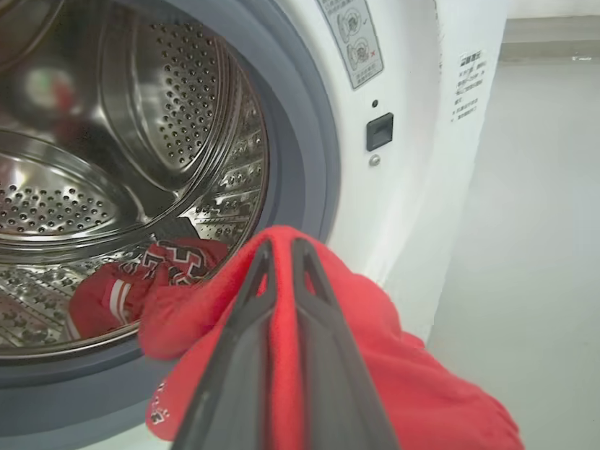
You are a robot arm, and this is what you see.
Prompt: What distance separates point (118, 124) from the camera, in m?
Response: I'd estimate 0.504 meters.

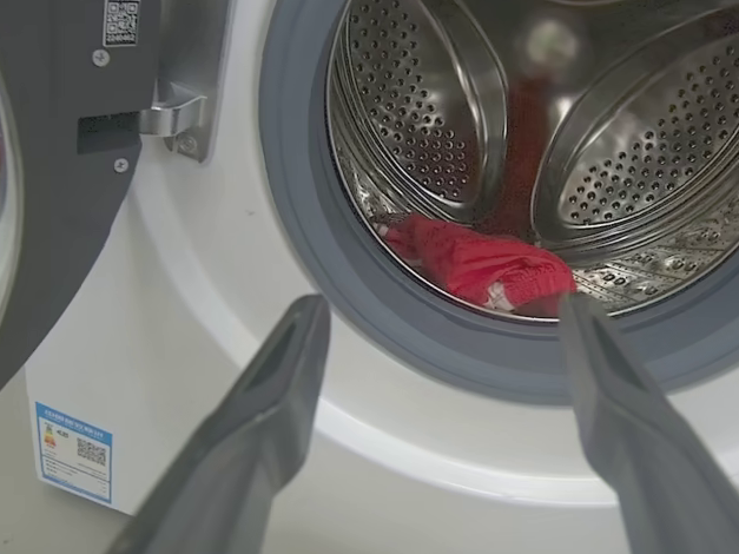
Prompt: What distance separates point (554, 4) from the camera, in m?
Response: I'd estimate 0.580 meters.

